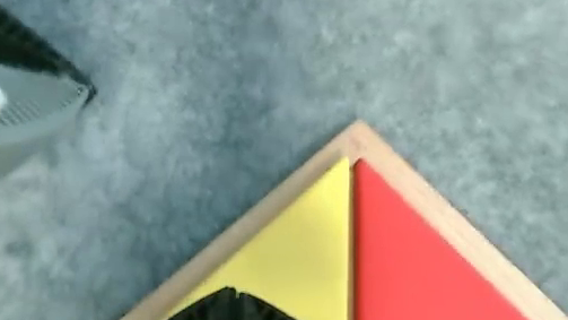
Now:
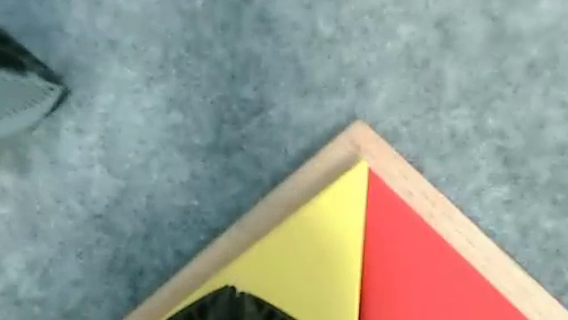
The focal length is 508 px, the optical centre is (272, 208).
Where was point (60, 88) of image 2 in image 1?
[88, 88]
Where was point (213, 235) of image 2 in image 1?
[225, 225]
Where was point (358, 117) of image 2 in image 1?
[358, 117]
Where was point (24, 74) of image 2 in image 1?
[58, 75]
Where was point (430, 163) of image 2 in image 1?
[424, 160]
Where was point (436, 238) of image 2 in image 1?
[426, 228]
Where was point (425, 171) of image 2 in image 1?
[418, 168]
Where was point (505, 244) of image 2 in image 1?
[491, 236]
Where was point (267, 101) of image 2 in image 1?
[272, 101]
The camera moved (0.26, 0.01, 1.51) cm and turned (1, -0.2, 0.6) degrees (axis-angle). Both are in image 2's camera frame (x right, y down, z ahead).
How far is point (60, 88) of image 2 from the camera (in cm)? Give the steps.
Match in image 1: (88, 88)
Lens distortion: small
Corrected for the turn = (88, 88) rotated by (-1, 0.2, -0.6) degrees = (90, 99)
Disparity in x = 90 - 60 = 30 px
Pixels from centre = 90 - 272 = -182 px
Depth = (focal length * move right - pixels from centre * move ahead) / disparity = (508 * 0.26 - (-182) * 1.51) / 30 = (132.08 - (-274.82)) / 30 = 406.9 / 30 = 13.6 cm
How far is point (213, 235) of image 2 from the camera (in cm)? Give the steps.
Match in image 1: (225, 225)
Lens distortion: small
Corrected for the turn = (225, 225) rotated by (-1, 0.2, -0.6) degrees = (227, 234)
Disparity in x = 227 - 213 = 14 px
Pixels from centre = 227 - 272 = -45 px
Depth = (focal length * move right - pixels from centre * move ahead) / disparity = (508 * 0.26 - (-45) * 1.51) / 14 = (132.08 - (-67.95)) / 14 = 200.03 / 14 = 14.3 cm
